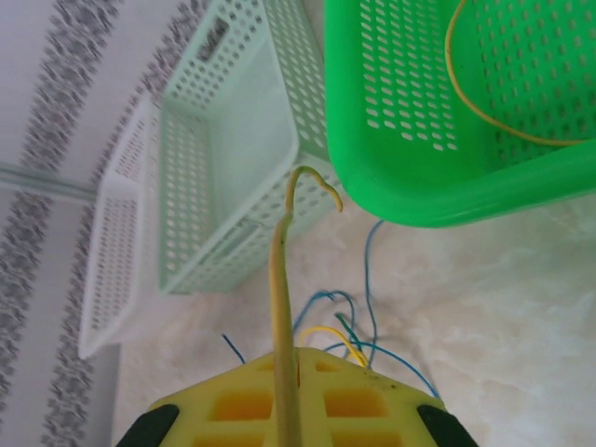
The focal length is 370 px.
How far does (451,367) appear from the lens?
0.702 feet

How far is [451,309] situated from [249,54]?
44.3 cm

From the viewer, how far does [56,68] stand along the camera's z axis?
1.875 feet

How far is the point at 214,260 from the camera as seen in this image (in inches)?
13.43

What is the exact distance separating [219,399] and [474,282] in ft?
0.618

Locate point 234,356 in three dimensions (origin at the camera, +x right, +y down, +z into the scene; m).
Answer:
(-0.070, 0.141, 0.400)

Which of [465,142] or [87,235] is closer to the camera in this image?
[465,142]

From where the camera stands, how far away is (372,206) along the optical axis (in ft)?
0.524

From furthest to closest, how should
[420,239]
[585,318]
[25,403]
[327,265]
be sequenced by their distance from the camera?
[25,403]
[327,265]
[420,239]
[585,318]

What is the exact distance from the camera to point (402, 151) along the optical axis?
192 millimetres

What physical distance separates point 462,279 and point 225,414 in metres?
0.188

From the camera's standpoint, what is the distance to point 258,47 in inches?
19.83

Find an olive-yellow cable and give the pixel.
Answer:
[280,269]

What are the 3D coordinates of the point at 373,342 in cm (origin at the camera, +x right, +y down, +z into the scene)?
(5.4, 8.2, 26.0)

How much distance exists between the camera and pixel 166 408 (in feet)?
0.207

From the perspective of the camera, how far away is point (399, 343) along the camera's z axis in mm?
245

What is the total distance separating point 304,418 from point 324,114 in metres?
0.274
